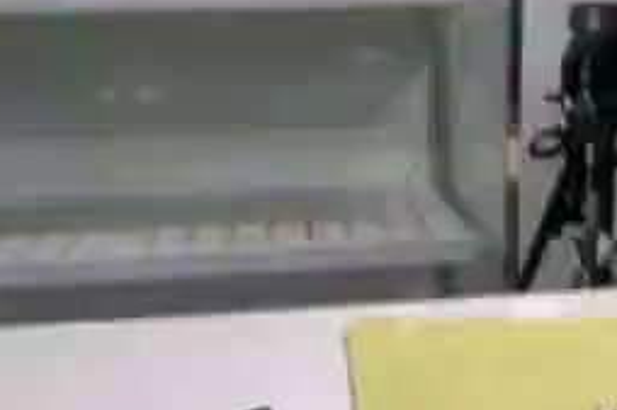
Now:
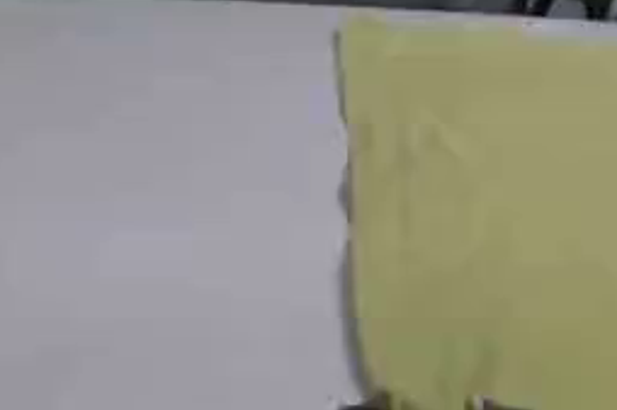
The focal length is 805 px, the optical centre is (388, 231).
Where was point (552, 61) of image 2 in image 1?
[530, 341]
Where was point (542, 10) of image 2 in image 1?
[540, 254]
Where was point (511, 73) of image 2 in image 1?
[494, 359]
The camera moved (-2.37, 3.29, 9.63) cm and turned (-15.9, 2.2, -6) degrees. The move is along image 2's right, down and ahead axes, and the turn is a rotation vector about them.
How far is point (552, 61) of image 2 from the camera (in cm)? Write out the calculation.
Same point in image 1: (530, 341)
Lens distortion: small
With the camera's turn undone = (530, 341) rotated by (15.9, -2.2, 6) degrees = (498, 129)
Disparity in y = 129 - 61 = 68 px
Pixels from centre = 129 - 231 = -102 px
Depth = (focal length * move down - pixels from centre * move ahead) / disparity = (805 * 3.29 - (-102) * 9.63) / 68 = (2648.45 - (-982.26)) / 68 = 3630.71 / 68 = 53.4 cm
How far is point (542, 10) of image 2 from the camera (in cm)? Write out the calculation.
Same point in image 1: (540, 254)
Lens distortion: small
With the camera's turn undone = (540, 254) rotated by (15.9, -2.2, 6) degrees = (521, 42)
Disparity in y = 42 - 10 = 32 px
Pixels from centre = 42 - 231 = -189 px
Depth = (focal length * move down - pixels from centre * move ahead) / disparity = (805 * 3.29 - (-189) * 9.63) / 32 = (2648.45 - (-1820.07)) / 32 = 4468.52 / 32 = 139.6 cm
